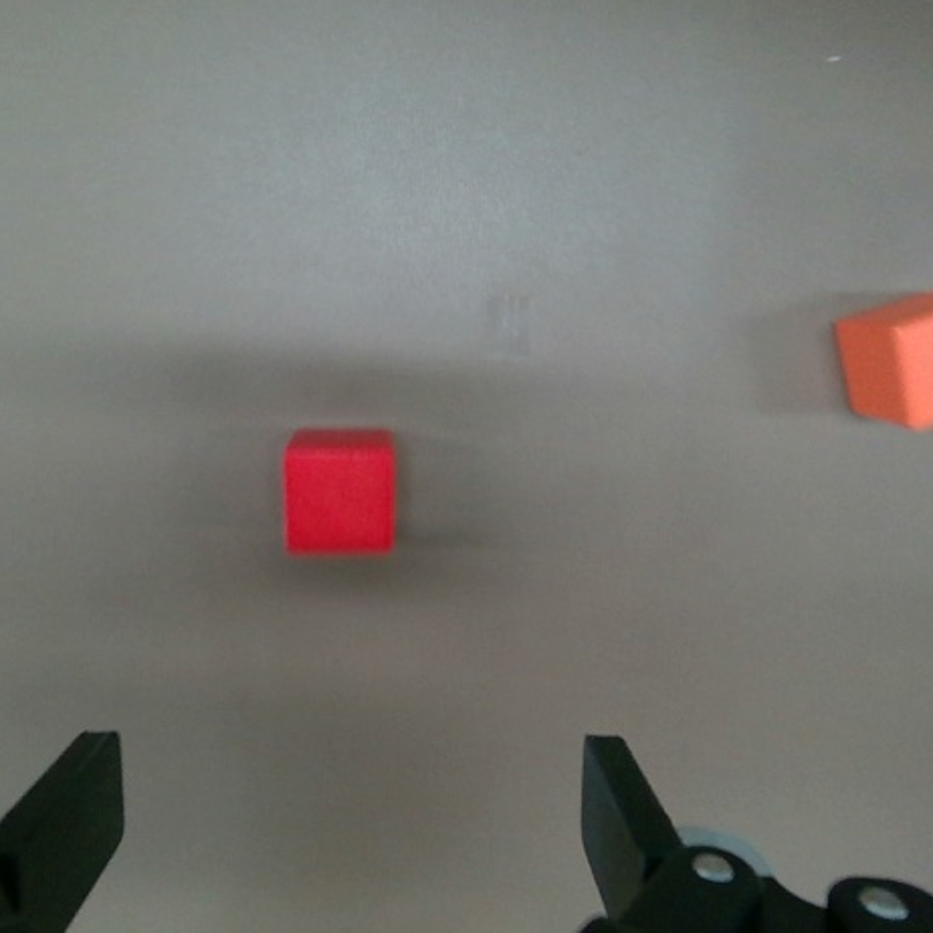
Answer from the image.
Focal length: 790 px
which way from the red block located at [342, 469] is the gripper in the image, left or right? right
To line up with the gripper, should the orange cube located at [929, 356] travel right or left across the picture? left
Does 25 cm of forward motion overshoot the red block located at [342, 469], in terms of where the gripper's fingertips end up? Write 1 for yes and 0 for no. 1
